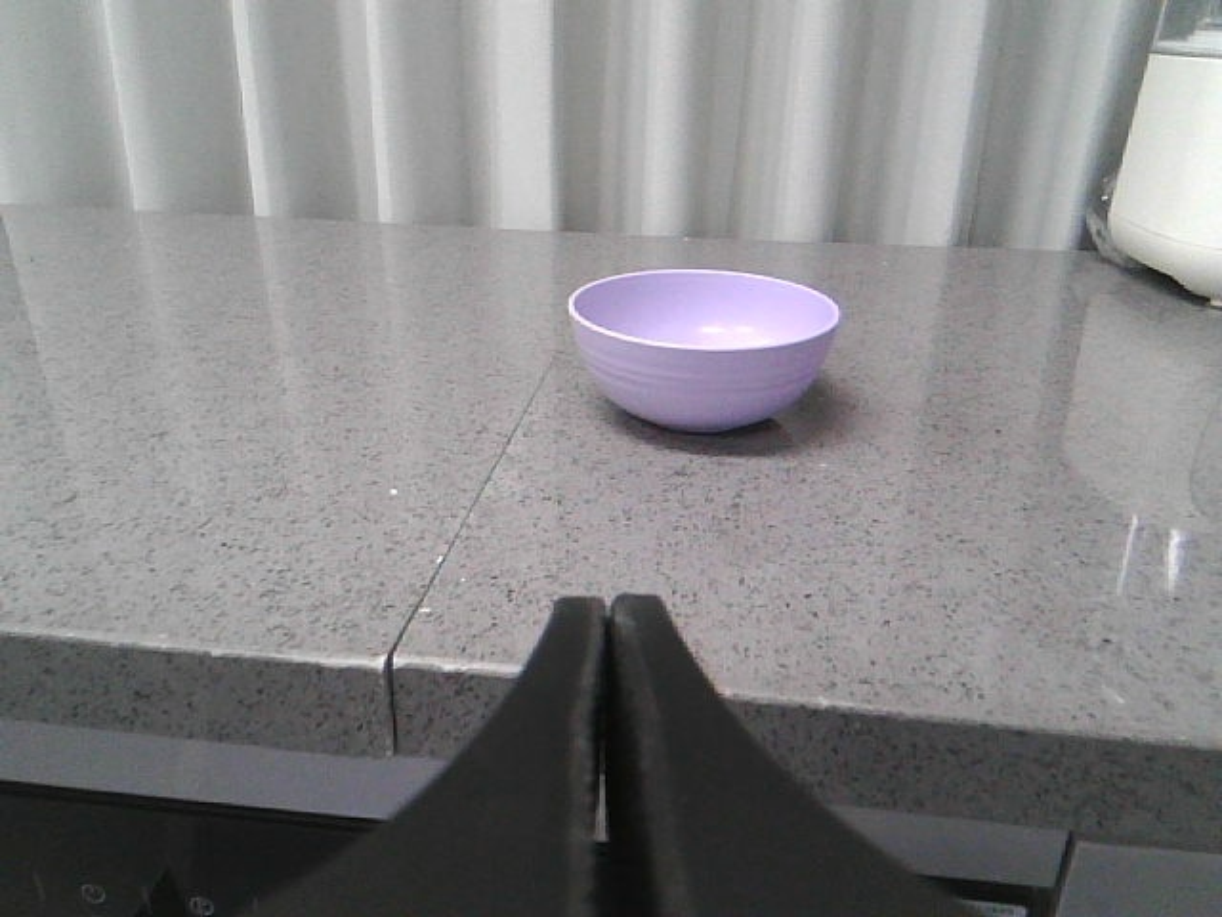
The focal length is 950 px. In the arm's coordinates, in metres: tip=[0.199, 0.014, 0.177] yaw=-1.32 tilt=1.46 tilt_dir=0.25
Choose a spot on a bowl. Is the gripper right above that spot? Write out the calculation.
Bowl: pixel (701, 352)
Spot straight below the gripper: below the image
Offset right in the image ≈ 0.045 m
Offset up in the image ≈ 0.286 m
Image right, in the arm's axes = (cos(yaw), sin(yaw)) = (cos(-1.32), sin(-1.32)) = (0.248, -0.969)
Image up, in the arm's axes = (-sin(yaw), cos(yaw)) = (0.969, 0.248)
Move = offset right · image right + offset up · image up = 0.045 · (0.248, -0.969) + 0.286 · (0.969, 0.248) = (0.288, 0.027) m
Target = tip + move = (0.199, 0.014) + (0.288, 0.027) = (0.487, 0.041) m
Distance to move = √(0.288² + 0.027²) = 0.289 m
Lined up (within 0.02 m)? 0.289 ≥ 0.02, so no
